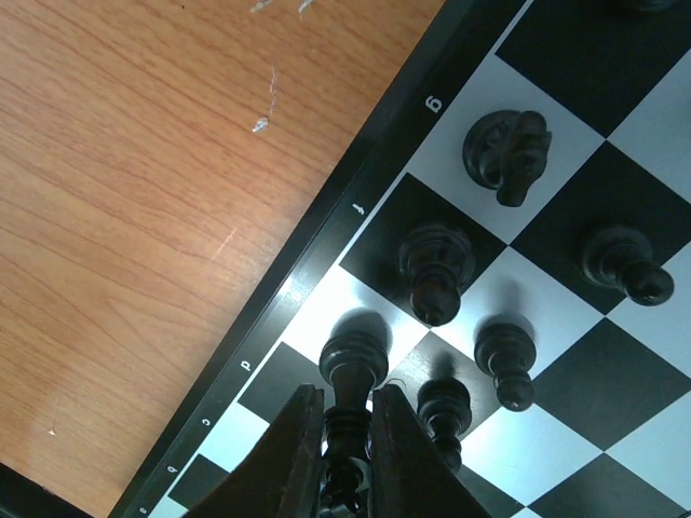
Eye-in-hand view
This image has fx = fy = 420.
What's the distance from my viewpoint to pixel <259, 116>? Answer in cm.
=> 12.3 centimeters
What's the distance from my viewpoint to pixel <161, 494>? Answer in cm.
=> 16.6 centimeters
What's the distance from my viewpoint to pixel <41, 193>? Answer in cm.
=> 14.6 centimeters
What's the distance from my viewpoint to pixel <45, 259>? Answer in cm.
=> 15.6 centimeters
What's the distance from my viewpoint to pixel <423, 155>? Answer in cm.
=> 10.2 centimeters
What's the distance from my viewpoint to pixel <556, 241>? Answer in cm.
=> 10.3 centimeters
